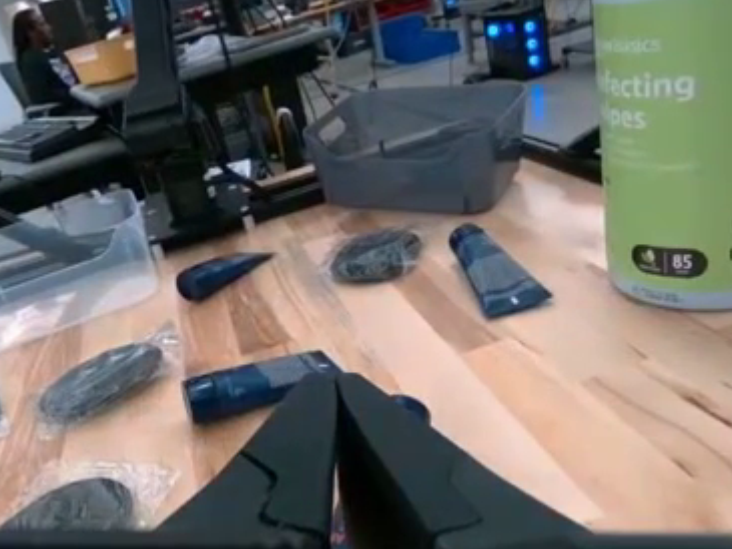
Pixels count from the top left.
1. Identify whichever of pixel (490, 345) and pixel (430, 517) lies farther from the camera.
Pixel (490, 345).
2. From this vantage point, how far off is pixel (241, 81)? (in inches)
45.3 in.
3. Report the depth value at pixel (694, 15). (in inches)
13.8 in.
